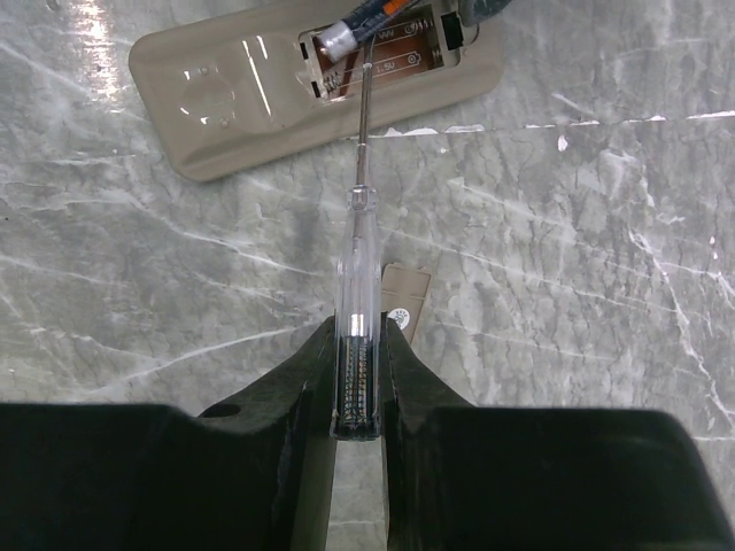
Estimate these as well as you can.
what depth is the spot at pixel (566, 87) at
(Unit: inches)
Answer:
8.1 in, roughly.
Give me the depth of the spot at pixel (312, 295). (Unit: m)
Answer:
It's roughly 0.198 m from the lens.
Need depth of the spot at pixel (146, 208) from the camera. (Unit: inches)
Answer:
The depth is 6.7 in.
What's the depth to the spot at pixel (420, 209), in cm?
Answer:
Looks like 20.2 cm.
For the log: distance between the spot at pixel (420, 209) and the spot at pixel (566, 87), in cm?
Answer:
Roughly 8.9 cm in a straight line.
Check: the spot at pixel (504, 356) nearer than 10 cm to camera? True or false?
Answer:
false
